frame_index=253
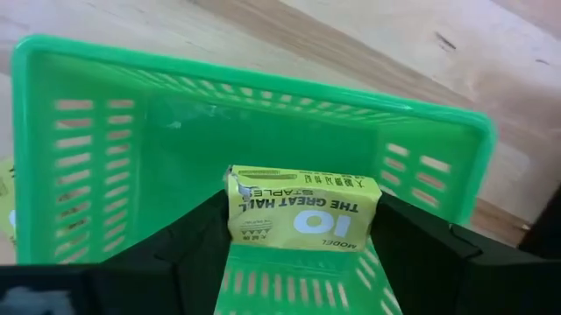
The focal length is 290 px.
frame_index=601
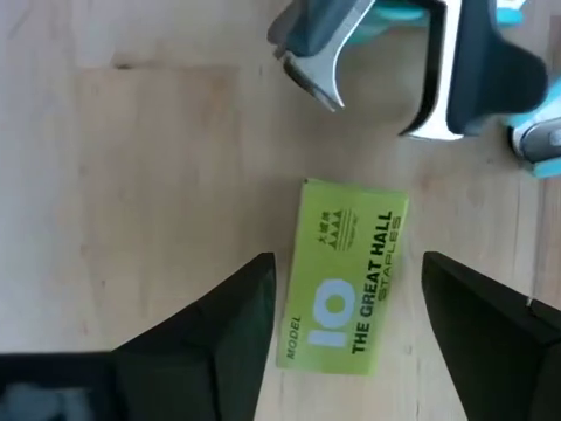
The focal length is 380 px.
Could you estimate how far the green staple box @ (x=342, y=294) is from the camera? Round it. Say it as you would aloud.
Ten centimetres.
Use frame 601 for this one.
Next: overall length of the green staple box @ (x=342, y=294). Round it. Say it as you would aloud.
Five centimetres.
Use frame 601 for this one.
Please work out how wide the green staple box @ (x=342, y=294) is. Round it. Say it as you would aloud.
Three centimetres.
